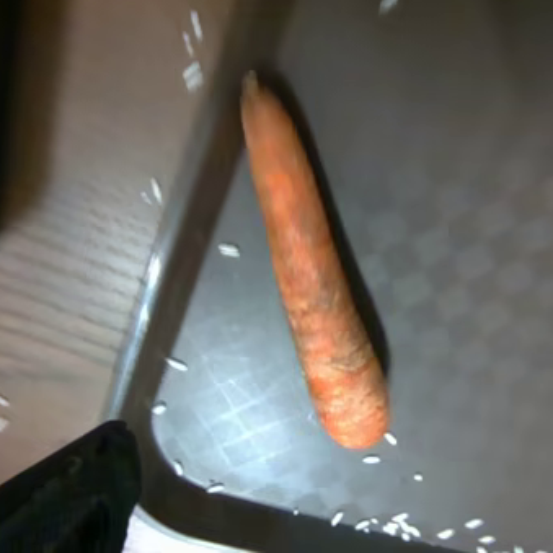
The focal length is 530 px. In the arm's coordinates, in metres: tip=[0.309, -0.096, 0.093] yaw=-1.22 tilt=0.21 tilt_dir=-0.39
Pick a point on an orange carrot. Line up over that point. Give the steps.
Orange carrot: at (331, 340)
Where the gripper would land: (311, 291)
Error right in the picture ≈ 0.007 m
Error up in the picture ≈ -0.016 m
Picture right, in the arm's axes = (cos(yaw), sin(yaw)) = (cos(-1.22), sin(-1.22)) = (0.344, -0.939)
Picture up, in the arm's axes = (-sin(yaw), cos(yaw)) = (0.939, 0.344)
Move = error right × picture right + error up × picture up = 0.007 × (0.344, -0.939) + (-0.016) × (0.939, 0.344) = (-0.013, -0.012) m
New position = tip + move = (0.309, -0.096) + (-0.013, -0.012) = (0.296, -0.108) m
Distance to move = √((-0.013)² + (-0.012)²) = 0.018 m
Already lined up (within 0.02 m)? 0.018 < 0.02, so yes
